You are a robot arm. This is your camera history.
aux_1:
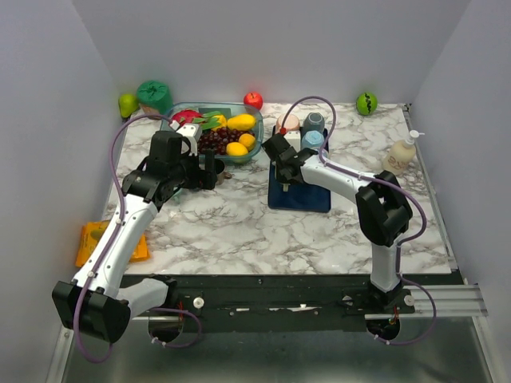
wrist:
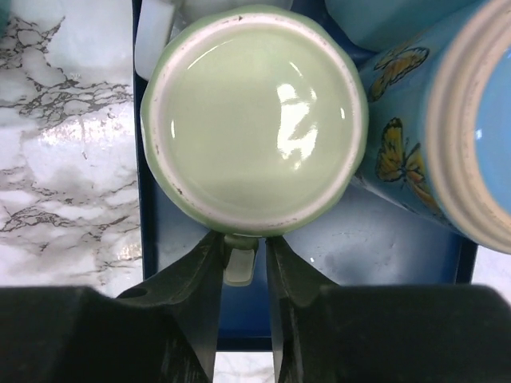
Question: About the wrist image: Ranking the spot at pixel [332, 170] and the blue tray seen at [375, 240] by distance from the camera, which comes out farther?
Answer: the blue tray seen at [375, 240]

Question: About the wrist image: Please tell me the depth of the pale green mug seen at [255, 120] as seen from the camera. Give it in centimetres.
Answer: 9.9 cm

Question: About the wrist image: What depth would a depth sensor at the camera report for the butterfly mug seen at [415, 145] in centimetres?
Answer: 9.3 cm

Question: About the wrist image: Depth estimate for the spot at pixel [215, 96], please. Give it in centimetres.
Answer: 9.7 cm

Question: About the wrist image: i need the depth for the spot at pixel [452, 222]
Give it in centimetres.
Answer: 9.4 cm

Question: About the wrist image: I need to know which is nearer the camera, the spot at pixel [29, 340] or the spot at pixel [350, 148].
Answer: the spot at pixel [29, 340]

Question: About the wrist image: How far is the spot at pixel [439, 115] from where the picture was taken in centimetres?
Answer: 8.5 cm

